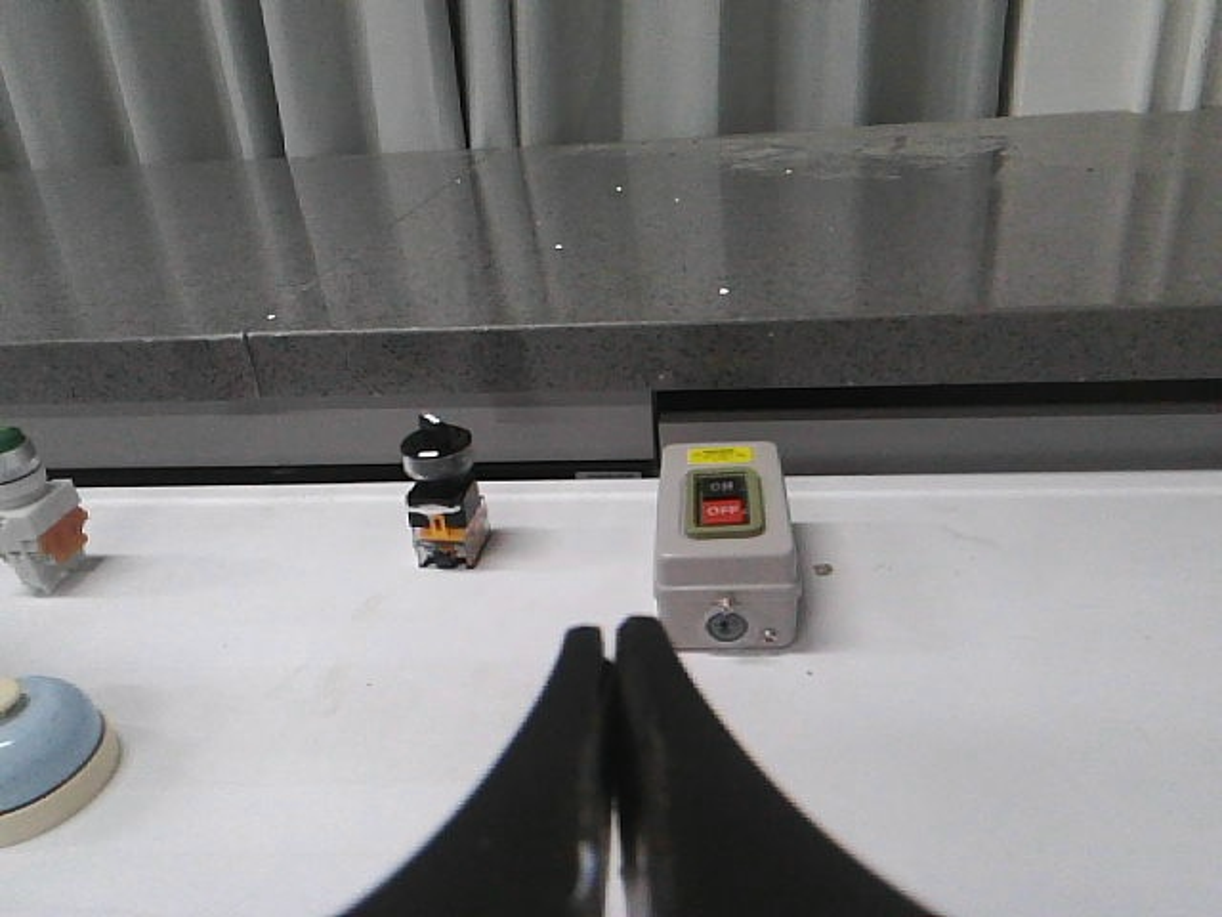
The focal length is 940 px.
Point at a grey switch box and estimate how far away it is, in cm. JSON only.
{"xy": [728, 583], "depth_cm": 37.7}
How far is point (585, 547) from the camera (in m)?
0.478
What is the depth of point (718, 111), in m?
1.060
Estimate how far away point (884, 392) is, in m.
0.505
